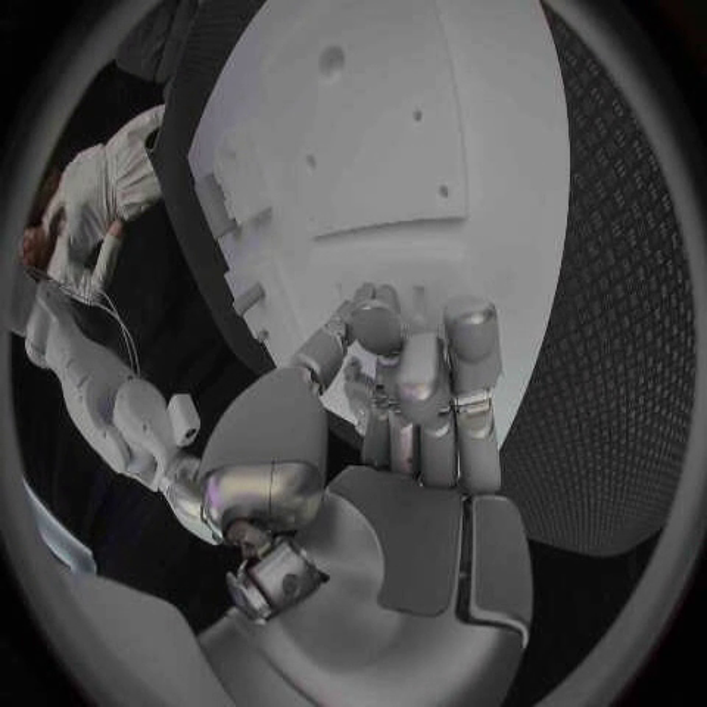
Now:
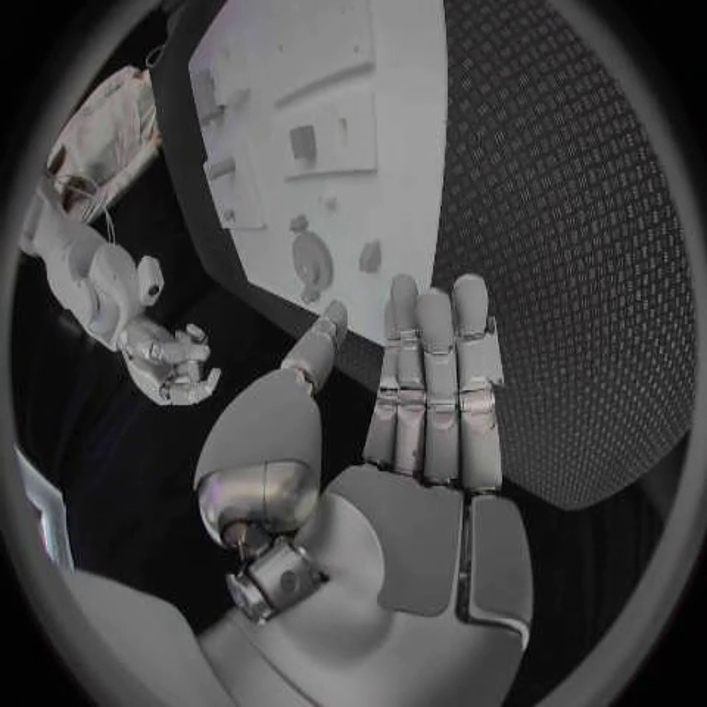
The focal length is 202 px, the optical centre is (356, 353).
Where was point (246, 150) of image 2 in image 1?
[276, 278]
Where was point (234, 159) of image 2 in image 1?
[264, 287]
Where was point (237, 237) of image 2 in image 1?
[271, 347]
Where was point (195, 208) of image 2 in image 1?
[218, 302]
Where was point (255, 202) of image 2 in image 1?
[294, 333]
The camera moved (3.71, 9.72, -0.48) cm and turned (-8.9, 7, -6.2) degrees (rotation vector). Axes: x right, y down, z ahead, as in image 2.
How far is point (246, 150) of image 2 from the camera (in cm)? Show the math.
Same point in image 1: (276, 278)
Lens distortion: too large to triangulate
Depth ≈ 17.5 cm
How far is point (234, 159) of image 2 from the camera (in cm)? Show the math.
Same point in image 1: (264, 287)
Lens distortion: too large to triangulate
Depth ≈ 18.5 cm
